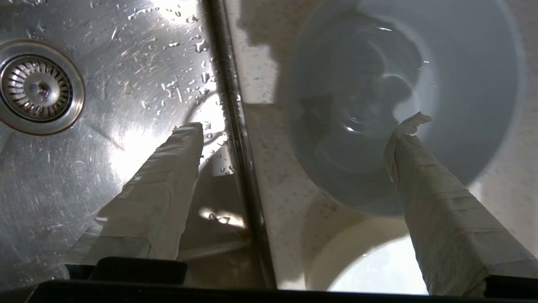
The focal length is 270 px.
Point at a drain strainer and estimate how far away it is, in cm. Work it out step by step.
Position in the image: (42, 89)
Opposite edges: (42, 43), (42, 134)
Apparent size = 134 - 43 = 91 px
True size: about 11.6 cm
Distance = focal length * true size / apparent size = 270 * 11.6 / 91 = 34.4 cm
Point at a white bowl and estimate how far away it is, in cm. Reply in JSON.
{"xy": [395, 58], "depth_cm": 18.0}
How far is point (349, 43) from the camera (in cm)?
18.1
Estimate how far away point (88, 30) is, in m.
0.341
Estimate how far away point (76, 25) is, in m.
0.338
